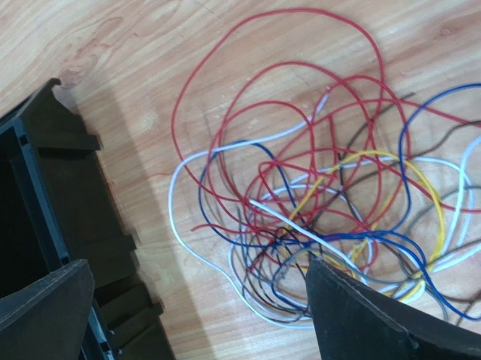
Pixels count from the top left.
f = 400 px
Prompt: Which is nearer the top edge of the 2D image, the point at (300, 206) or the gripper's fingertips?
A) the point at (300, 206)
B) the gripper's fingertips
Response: A

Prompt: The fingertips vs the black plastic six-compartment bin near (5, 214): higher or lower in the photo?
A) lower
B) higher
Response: A

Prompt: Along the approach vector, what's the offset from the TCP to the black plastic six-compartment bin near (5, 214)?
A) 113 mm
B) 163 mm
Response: B

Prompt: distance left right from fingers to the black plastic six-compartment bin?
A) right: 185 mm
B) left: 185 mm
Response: B

